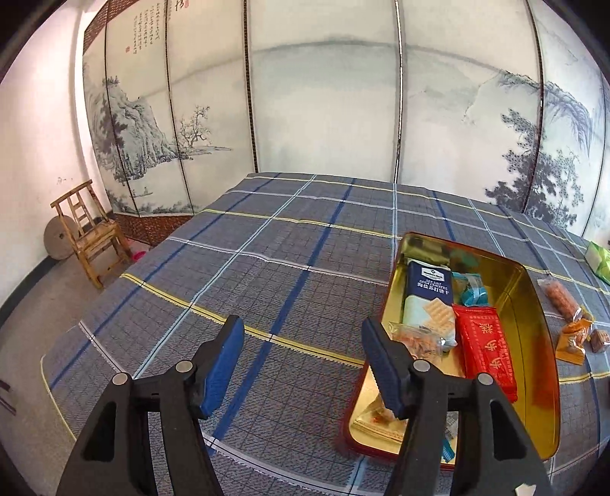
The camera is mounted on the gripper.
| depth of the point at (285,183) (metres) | 0.55 |
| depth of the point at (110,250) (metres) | 1.47 |
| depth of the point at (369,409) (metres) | 0.14 |
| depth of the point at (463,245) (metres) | 0.23 |
